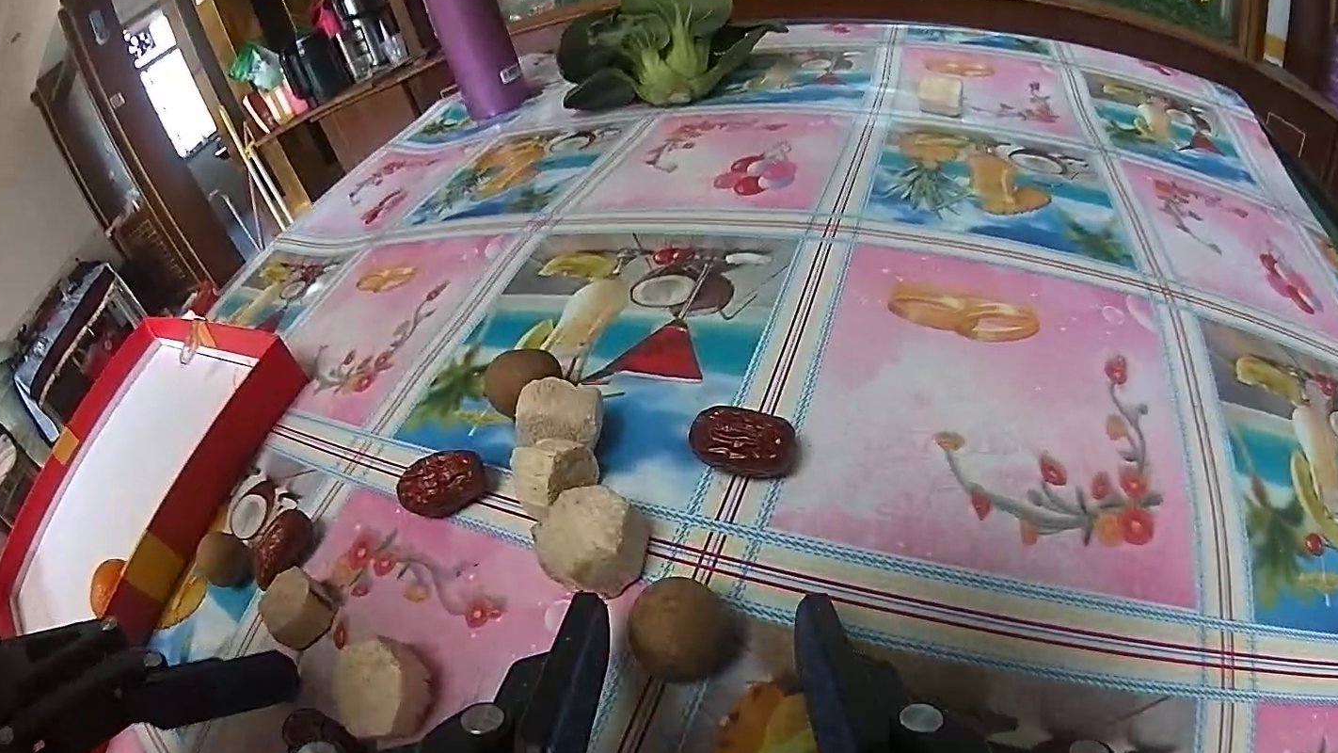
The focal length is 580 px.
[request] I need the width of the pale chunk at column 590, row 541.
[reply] approximately 1.1 in
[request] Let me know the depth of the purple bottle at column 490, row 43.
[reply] approximately 15.6 in
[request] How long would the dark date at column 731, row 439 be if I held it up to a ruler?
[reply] approximately 1.1 in
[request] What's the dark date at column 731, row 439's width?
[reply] approximately 0.7 in
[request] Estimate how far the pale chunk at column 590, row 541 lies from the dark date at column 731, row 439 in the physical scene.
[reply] approximately 1.8 in
